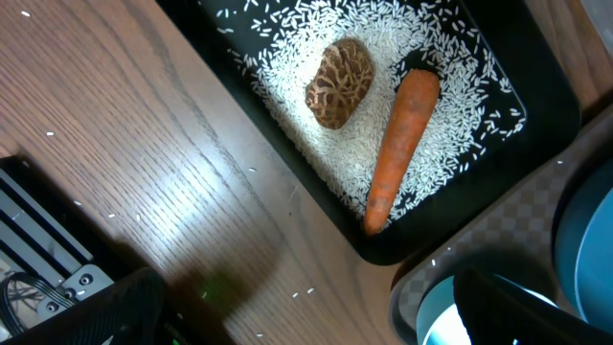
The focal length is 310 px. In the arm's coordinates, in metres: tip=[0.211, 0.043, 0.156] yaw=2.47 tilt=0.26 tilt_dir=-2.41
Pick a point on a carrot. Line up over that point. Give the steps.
Carrot: pixel (418, 91)
Where the gripper would land: (299, 178)
Error right in the image ≈ 0.082 m
Error up in the image ≈ 0.065 m
Image right, in the arm's axes = (cos(yaw), sin(yaw)) = (cos(2.47), sin(2.47)) = (-0.783, 0.622)
Image up, in the arm's axes = (-sin(yaw), cos(yaw)) = (-0.622, -0.783)
Move = error right * image right + error up * image up = 0.082 * (-0.783, 0.622) + 0.065 * (-0.622, -0.783) = (-0.105, 0.000) m
New position = tip + move = (0.211, 0.043) + (-0.105, 0.000) = (0.106, 0.043) m
Length of the move = sqrt((-0.105)^2 + 0.000^2) = 0.105 m
Lined up already (within 0.02 m)? 0.105 >= 0.02, so no
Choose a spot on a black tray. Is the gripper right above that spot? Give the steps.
Black tray: pixel (416, 234)
Where the gripper would land: (299, 178)
Error right in the image ≈ 0.094 m
Error up in the image ≈ -0.046 m
Image right, in the arm's axes = (cos(yaw), sin(yaw)) = (cos(2.47), sin(2.47)) = (-0.783, 0.622)
Image up, in the arm's axes = (-sin(yaw), cos(yaw)) = (-0.622, -0.783)
Move = error right * image right + error up * image up = 0.094 * (-0.783, 0.622) + (-0.046) * (-0.622, -0.783) = (-0.045, 0.094) m
New position = tip + move = (0.211, 0.043) + (-0.045, 0.094) = (0.166, 0.137) m
Length of the move = sqrt((-0.045)^2 + 0.094^2) = 0.104 m
Lined up (within 0.02 m)? 0.104 >= 0.02, so no
